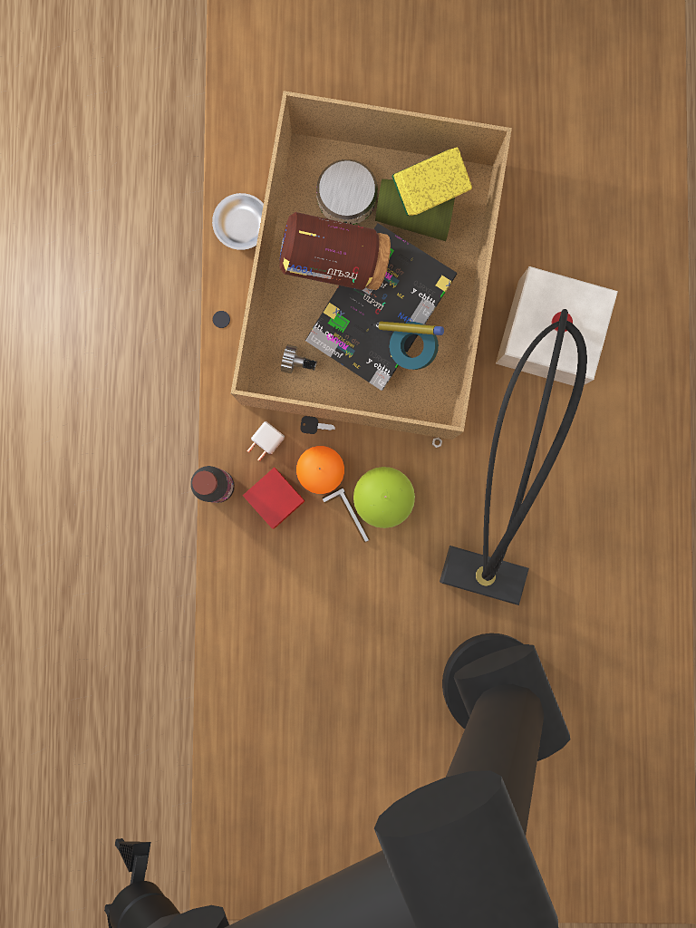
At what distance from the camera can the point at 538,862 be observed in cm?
124.8

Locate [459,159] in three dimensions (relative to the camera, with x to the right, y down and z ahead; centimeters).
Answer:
(14.4, -39.1, 117.7)

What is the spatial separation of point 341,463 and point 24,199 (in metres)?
1.103

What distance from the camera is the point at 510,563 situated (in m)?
1.244

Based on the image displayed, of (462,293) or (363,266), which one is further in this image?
(462,293)

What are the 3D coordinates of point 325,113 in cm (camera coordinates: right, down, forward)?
(-3.0, -46.8, 122.1)

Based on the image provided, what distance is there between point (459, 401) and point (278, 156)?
40.3cm

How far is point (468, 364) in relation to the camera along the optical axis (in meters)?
1.181

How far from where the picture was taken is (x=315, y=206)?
129.7 cm

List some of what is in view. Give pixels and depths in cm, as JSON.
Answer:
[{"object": "can", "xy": [347, 191], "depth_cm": 126.2}, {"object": "sponge", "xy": [432, 181], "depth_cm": 117.4}]

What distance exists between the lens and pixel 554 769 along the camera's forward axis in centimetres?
125.5

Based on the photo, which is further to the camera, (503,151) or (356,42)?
(356,42)

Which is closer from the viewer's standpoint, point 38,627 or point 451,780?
point 451,780

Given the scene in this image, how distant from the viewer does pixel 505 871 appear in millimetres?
659

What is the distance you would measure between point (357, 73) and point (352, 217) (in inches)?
8.84

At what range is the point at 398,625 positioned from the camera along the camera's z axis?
1.266m

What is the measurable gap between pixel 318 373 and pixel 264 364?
77 millimetres

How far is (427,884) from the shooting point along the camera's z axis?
0.658 meters
